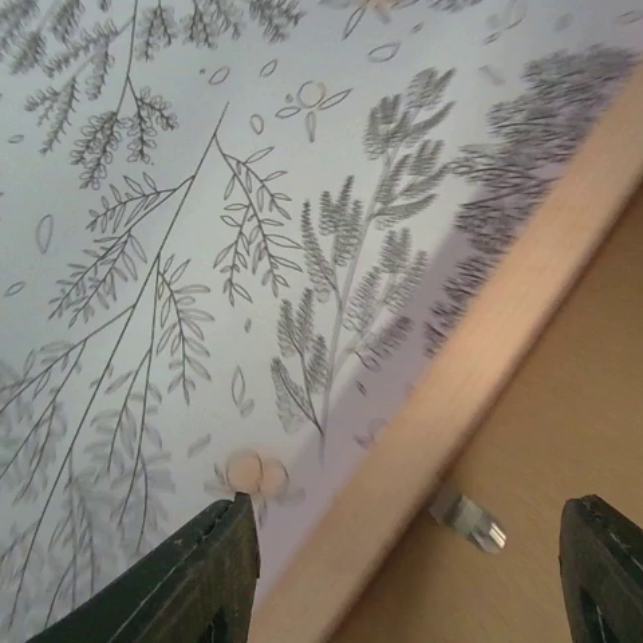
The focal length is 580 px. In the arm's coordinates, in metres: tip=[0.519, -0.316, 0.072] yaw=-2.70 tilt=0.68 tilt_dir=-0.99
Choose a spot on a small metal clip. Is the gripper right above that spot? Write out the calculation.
Small metal clip: pixel (454, 509)
Where the gripper would land: (426, 510)
Offset right in the image ≈ 0.006 m
Offset up in the image ≈ -0.001 m
Image right, in the arm's axes = (cos(yaw), sin(yaw)) = (cos(-2.70), sin(-2.70)) = (-0.904, -0.427)
Image up, in the arm's axes = (-sin(yaw), cos(yaw)) = (0.427, -0.904)
Move = offset right × image right + offset up × image up = 0.006 × (-0.904, -0.427) + (-0.001) × (0.427, -0.904) = (-0.006, -0.002) m
New position = tip + move = (0.519, -0.316) + (-0.006, -0.002) = (0.513, -0.318) m
Length of the move = √((-0.006)² + (-0.002)²) = 0.006 m
Lined up (within 0.02 m)? 0.006 < 0.02, so yes
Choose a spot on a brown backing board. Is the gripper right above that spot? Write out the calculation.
Brown backing board: pixel (304, 606)
Where the gripper would land: (426, 510)
Offset right in the image ≈ -0.027 m
Offset up in the image ≈ -0.020 m
Image right, in the arm's axes = (cos(yaw), sin(yaw)) = (cos(-2.70), sin(-2.70)) = (-0.904, -0.427)
Image up, in the arm's axes = (-sin(yaw), cos(yaw)) = (0.427, -0.904)
Move = offset right × image right + offset up × image up = -0.027 × (-0.904, -0.427) + (-0.020) × (0.427, -0.904) = (0.016, 0.030) m
New position = tip + move = (0.519, -0.316) + (0.016, 0.030) = (0.535, -0.286) m
Length of the move = √(0.016² + 0.030²) = 0.034 m
Lined up (within 0.02 m)? 0.034 ≥ 0.02, so no
